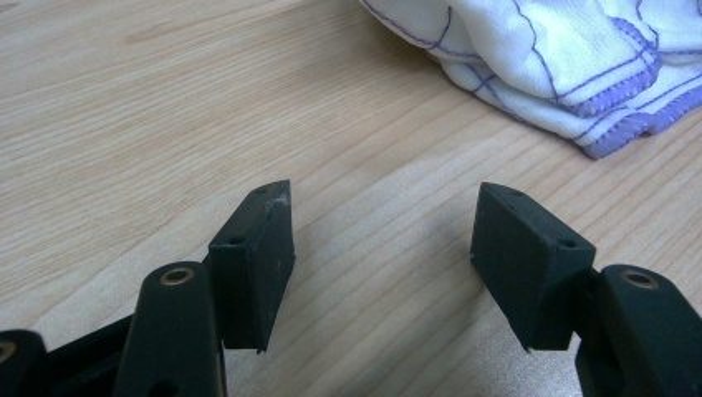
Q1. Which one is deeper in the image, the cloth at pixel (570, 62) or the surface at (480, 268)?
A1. In terms of distance to the camera, between the surface at (480, 268) and the cloth at pixel (570, 62) the larger belongs to the cloth at pixel (570, 62).

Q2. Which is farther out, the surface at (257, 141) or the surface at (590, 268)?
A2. Ranking the surface at (257, 141) and the surface at (590, 268) by depth, the farther comes out as the surface at (257, 141).

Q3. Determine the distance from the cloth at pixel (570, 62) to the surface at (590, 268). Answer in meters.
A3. A string stretched from the cloth at pixel (570, 62) to the surface at (590, 268) would measure 0.09 m.

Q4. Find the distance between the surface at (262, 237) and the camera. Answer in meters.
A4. The depth of the surface at (262, 237) is 0.07 m.

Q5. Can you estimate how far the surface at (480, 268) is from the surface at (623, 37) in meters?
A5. The straight-line distance between the surface at (623, 37) and the surface at (480, 268) is 0.10 m.

